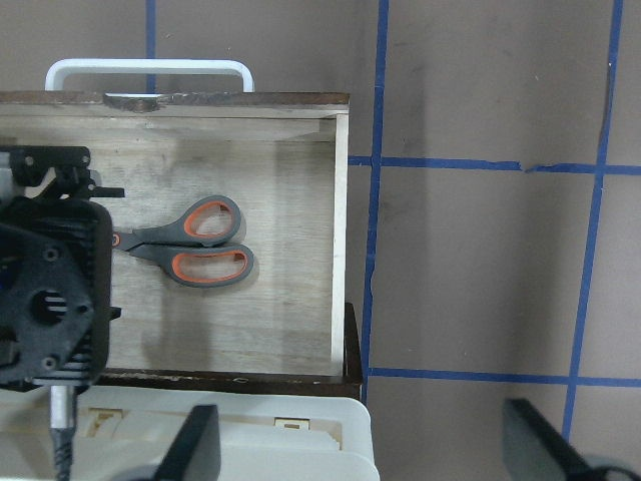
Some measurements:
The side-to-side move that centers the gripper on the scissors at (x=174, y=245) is 14.0 centimeters left.
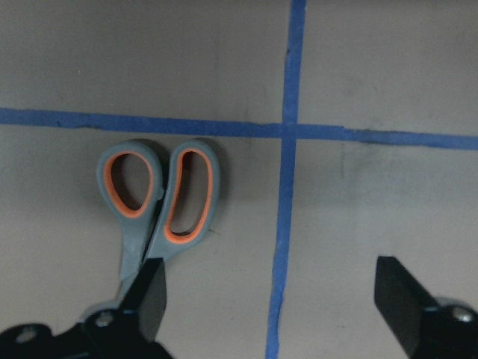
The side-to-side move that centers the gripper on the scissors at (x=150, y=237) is 7.5 centimeters left.
